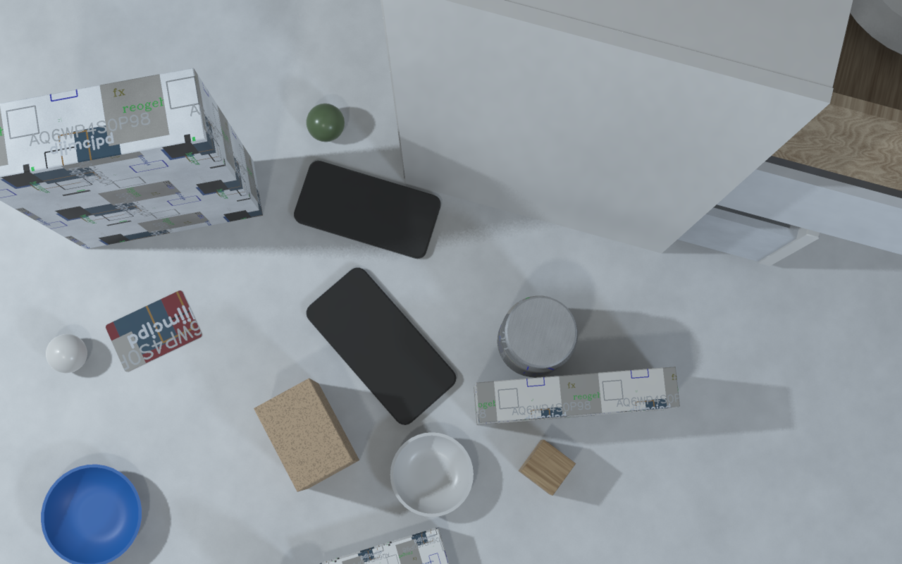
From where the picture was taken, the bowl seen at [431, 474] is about 1115mm away.
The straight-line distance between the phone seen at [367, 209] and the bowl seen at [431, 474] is 279mm.
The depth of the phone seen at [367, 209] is 1151mm.
